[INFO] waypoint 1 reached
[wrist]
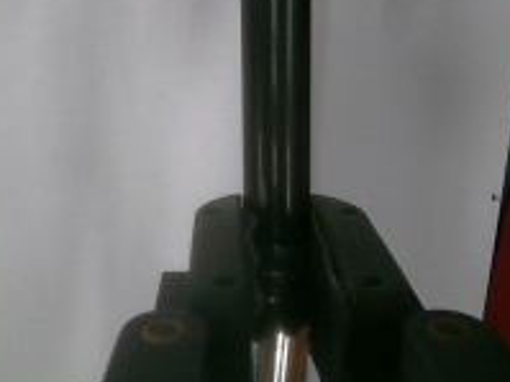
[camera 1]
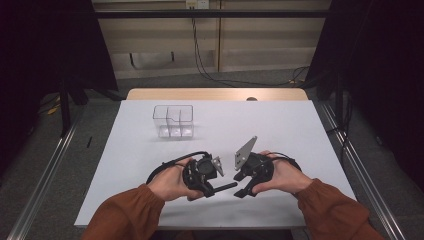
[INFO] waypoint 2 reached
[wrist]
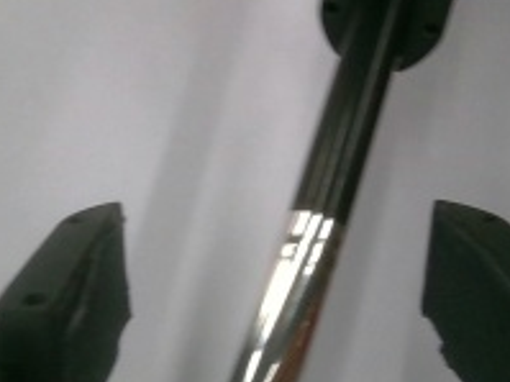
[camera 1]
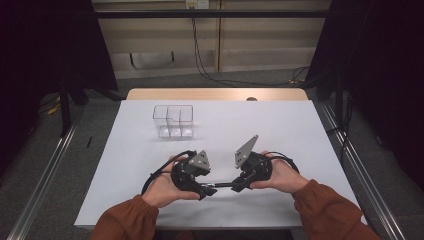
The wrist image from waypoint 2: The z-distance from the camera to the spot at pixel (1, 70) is 19 centimeters.
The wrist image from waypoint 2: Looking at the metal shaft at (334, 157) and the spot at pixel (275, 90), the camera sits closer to the metal shaft at (334, 157).
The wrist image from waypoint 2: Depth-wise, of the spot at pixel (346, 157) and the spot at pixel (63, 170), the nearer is the spot at pixel (346, 157).
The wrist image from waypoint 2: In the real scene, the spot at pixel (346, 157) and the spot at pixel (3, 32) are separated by 14 centimeters, point to point.
